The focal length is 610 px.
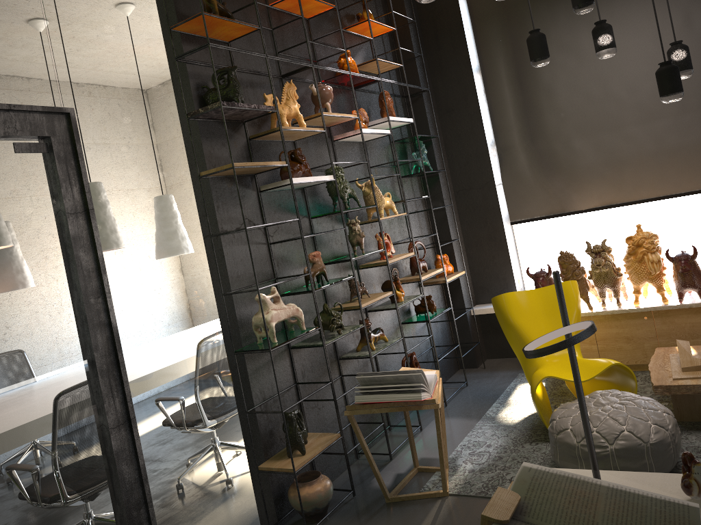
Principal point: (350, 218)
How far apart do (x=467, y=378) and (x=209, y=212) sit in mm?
3235

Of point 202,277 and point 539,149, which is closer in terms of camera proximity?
point 202,277

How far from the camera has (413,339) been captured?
5251 millimetres

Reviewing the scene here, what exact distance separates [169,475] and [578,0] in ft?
11.2

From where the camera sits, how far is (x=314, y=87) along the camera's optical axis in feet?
14.1

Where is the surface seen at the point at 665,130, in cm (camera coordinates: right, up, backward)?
(266, 75, -512)

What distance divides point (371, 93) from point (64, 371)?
11.7 feet

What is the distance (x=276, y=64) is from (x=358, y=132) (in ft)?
2.59

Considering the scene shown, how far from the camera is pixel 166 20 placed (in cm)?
349

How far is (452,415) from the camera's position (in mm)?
4722

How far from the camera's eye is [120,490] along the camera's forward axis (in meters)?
2.75

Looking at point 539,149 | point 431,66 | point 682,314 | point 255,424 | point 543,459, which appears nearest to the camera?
point 543,459

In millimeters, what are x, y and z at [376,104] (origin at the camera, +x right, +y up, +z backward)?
(236, 1026, -5422)

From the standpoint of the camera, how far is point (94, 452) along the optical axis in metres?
2.69

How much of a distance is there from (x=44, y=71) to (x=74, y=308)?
43.2 inches

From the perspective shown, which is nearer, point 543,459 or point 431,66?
point 543,459

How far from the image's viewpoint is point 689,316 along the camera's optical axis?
182 inches

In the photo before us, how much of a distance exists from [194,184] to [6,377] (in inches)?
55.2

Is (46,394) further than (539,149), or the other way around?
(539,149)

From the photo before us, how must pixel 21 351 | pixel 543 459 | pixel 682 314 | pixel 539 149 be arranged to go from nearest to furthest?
pixel 543 459 → pixel 21 351 → pixel 682 314 → pixel 539 149

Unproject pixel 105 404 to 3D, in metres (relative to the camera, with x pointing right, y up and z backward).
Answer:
(-1.11, -0.84, -2.75)

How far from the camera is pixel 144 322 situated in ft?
9.87

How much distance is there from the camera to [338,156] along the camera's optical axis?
471 centimetres
